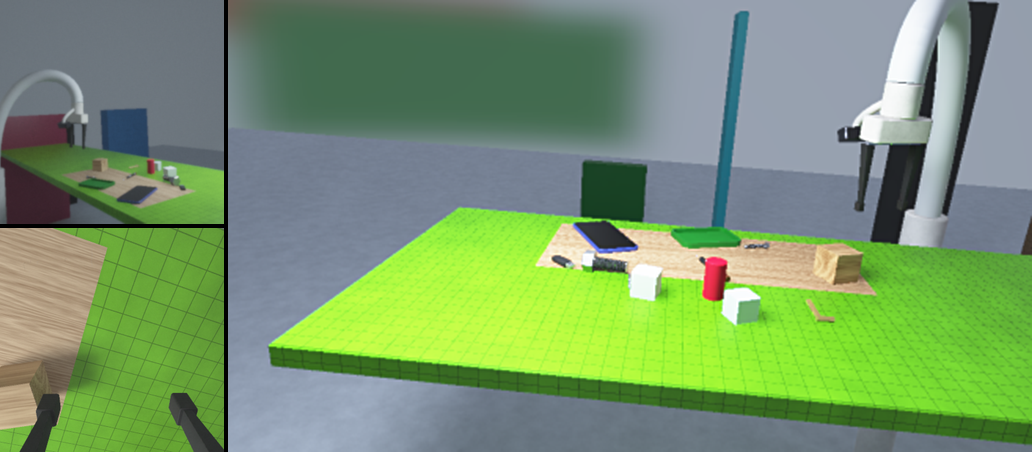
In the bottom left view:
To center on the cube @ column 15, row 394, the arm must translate left.
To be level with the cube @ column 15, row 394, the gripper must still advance 1.9 inches.
